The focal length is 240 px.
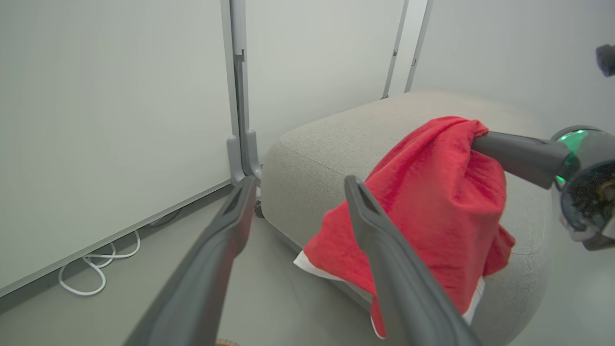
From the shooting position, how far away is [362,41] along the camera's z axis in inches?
43.03

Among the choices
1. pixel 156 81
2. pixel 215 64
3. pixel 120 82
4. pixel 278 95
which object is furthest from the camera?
pixel 278 95

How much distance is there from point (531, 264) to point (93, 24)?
2.720ft

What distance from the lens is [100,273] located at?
0.578 meters

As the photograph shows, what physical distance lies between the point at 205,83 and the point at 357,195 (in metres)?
0.680

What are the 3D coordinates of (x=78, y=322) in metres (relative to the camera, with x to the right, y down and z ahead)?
(-0.505, 0.345, 0.479)

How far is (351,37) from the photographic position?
102.8cm

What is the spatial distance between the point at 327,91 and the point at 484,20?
0.776 m

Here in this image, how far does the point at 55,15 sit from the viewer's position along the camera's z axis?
380 millimetres

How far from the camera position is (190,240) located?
0.696m

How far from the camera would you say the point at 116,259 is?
2.042 ft

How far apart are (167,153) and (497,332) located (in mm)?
776

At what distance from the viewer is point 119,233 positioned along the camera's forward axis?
60.9cm

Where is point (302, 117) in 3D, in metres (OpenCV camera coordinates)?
(-0.020, -0.211, 1.014)

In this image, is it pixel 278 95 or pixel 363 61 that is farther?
pixel 363 61

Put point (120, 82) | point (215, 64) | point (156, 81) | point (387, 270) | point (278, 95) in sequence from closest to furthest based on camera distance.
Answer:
1. point (387, 270)
2. point (120, 82)
3. point (156, 81)
4. point (215, 64)
5. point (278, 95)

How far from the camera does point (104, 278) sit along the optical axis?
1.867ft

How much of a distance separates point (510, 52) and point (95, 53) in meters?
1.449

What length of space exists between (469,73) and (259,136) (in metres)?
1.069

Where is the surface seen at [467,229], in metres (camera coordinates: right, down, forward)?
(0.090, 0.035, 0.128)

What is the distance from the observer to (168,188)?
26.51 inches

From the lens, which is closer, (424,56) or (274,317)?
(274,317)

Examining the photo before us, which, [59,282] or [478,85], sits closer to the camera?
[59,282]
